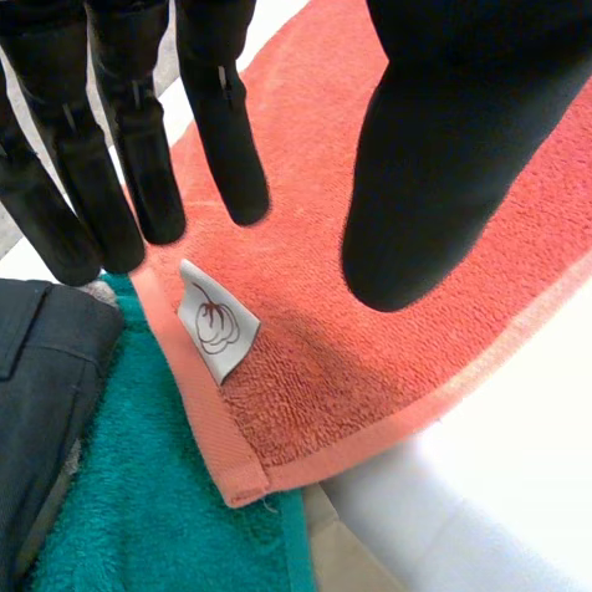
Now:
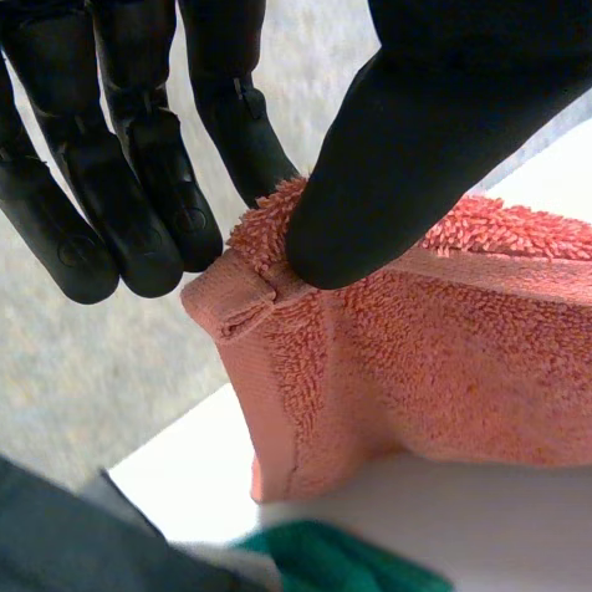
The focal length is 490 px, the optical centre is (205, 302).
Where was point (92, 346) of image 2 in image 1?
out of view
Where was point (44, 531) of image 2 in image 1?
out of view
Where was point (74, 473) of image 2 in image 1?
out of view
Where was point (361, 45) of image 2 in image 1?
out of view
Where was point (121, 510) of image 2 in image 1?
out of view
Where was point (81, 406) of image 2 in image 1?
out of view
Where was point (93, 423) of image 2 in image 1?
out of view
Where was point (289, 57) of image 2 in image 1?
out of view
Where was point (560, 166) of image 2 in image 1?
out of view
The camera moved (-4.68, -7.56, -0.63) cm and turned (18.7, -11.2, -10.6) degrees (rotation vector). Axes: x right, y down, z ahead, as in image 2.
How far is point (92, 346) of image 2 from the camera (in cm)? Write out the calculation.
Same point in image 1: out of view, so can't triangulate
Depth: about 58.3 cm
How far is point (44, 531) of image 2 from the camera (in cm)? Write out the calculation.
Same point in image 1: out of view, so can't triangulate
Depth: about 24.9 cm
